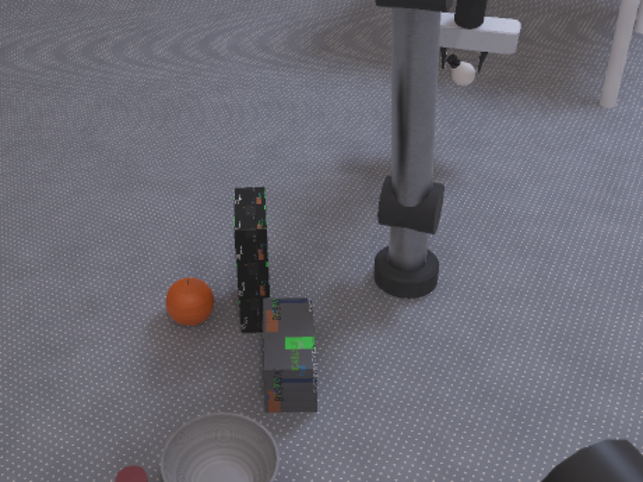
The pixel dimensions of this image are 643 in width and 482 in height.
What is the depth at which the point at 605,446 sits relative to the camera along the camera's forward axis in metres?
0.422

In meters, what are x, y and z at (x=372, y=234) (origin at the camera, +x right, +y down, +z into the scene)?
(0.077, -0.011, 1.269)

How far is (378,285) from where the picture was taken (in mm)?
1164

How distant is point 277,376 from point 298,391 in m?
0.035

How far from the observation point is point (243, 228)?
0.989 m

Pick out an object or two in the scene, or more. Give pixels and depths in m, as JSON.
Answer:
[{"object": "box", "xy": [290, 355], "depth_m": 0.960}, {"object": "bowl", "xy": [220, 463], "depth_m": 0.921}]

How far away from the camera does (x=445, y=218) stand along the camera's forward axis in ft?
4.272

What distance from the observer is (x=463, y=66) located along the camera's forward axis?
1.347m

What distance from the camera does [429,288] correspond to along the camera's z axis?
1.150 m

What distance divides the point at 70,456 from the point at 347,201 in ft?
2.006

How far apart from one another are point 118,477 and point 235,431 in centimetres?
19.1

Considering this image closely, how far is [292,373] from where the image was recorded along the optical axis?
37.26 inches

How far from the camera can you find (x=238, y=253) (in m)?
1.009

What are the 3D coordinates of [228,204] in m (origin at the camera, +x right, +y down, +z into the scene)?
(-0.152, -0.059, 1.330)
